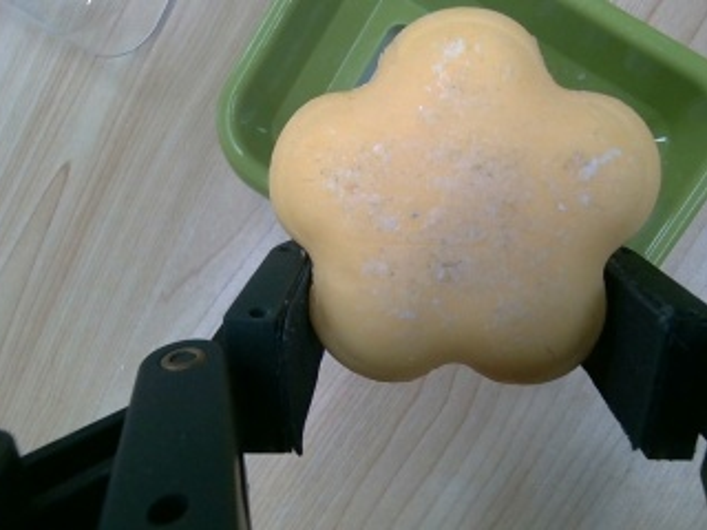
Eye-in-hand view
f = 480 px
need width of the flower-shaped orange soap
It's about 0.054 meters across.
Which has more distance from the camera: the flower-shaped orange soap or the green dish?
I think the green dish.
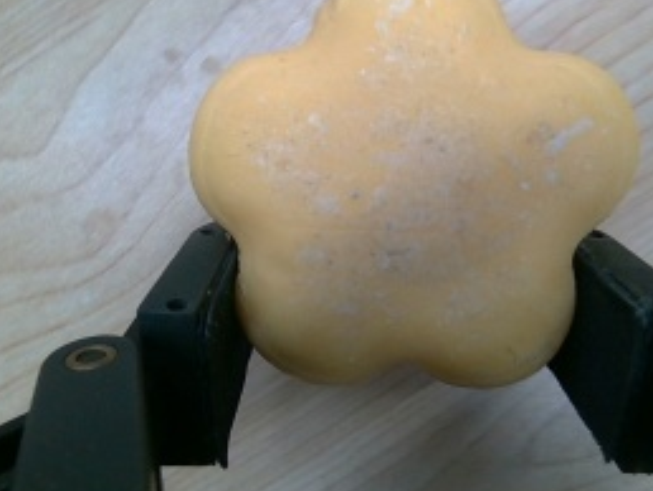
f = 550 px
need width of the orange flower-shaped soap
It's about 0.054 meters across.
